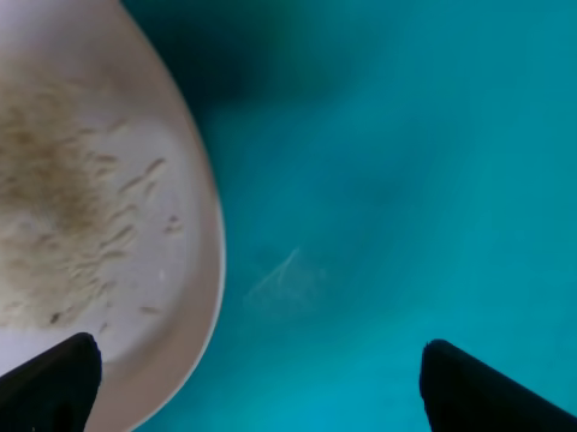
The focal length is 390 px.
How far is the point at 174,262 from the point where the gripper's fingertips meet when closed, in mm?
42

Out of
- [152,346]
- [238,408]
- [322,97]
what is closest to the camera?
[322,97]

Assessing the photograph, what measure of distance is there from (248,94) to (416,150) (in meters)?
0.05

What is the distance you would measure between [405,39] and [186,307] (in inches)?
3.95

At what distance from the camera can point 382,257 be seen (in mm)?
137

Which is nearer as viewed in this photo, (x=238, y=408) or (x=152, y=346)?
(x=152, y=346)

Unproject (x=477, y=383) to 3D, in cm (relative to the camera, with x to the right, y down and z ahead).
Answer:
(3.5, 3.1, 7.5)

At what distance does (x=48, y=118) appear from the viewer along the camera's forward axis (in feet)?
0.32

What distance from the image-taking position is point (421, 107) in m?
0.11

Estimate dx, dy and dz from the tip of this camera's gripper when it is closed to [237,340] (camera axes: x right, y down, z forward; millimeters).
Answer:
(-12, 13, 52)

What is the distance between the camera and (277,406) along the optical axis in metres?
0.17

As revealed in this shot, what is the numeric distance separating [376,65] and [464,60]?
2.4 centimetres

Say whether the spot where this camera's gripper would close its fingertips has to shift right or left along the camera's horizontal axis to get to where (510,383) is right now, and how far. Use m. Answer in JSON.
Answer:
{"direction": "right", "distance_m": 0.048}

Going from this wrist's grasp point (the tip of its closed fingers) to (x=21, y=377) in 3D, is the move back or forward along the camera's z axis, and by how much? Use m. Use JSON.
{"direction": "back", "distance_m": 0.029}

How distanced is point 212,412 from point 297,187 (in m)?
0.11

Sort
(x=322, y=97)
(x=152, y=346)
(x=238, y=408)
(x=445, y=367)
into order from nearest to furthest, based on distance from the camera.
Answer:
(x=445, y=367), (x=322, y=97), (x=152, y=346), (x=238, y=408)

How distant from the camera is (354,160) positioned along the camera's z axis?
4.68 inches

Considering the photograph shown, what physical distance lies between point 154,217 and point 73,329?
5.7 cm

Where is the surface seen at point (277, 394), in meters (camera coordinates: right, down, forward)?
(-0.005, 0.075, 0.163)

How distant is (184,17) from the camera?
9.6 cm

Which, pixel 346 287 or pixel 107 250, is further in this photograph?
pixel 346 287

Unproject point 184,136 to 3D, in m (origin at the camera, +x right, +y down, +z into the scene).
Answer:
(-0.029, -0.022, 0.107)

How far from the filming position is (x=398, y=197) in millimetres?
127

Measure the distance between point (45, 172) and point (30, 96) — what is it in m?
0.02

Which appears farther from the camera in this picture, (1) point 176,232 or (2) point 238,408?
(2) point 238,408

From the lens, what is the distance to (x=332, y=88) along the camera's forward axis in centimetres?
10.9

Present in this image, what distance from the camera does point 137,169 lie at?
0.352ft
